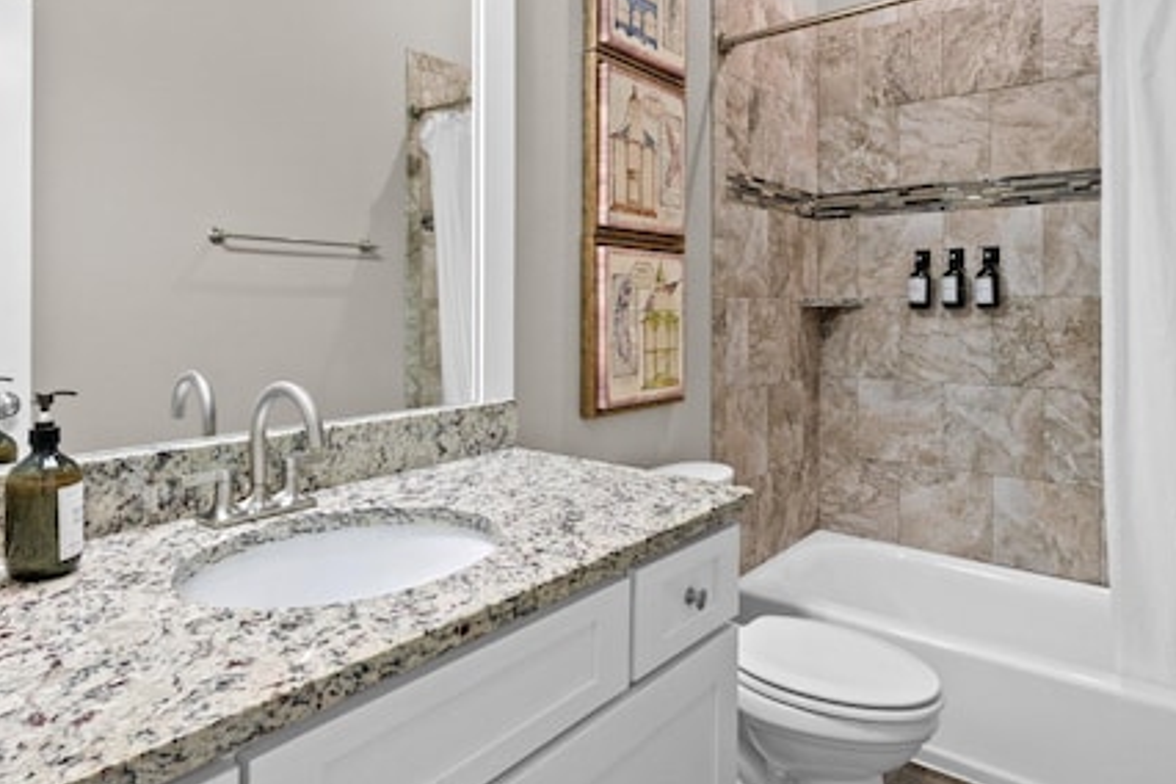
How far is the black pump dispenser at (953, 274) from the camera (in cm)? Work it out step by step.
Endpoints: (953, 247), (953, 309)
Physical size ≈ 20.3 cm
Size in the image = 309 - 247 = 62 px
Focal length ≈ 770 px
Depth = focal length * physical size / size in the image = 770 * 20.3 / 62 = 252.1 cm
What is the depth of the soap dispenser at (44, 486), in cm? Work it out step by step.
Endpoints: (44, 391), (44, 580)
Physical size ≈ 20.9 cm
Size in the image = 580 - 391 = 189 px
Depth = focal length * physical size / size in the image = 770 * 20.9 / 189 = 85.1 cm
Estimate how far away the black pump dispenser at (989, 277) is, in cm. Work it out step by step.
Endpoints: (987, 245), (987, 309)
Physical size ≈ 20.4 cm
Size in the image = 309 - 245 = 64 px
Depth = focal length * physical size / size in the image = 770 * 20.4 / 64 = 245.4 cm
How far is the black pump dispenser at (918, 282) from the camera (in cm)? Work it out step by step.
Endpoints: (919, 248), (919, 309)
Physical size ≈ 20.7 cm
Size in the image = 309 - 248 = 61 px
Depth = focal length * physical size / size in the image = 770 * 20.7 / 61 = 261.3 cm
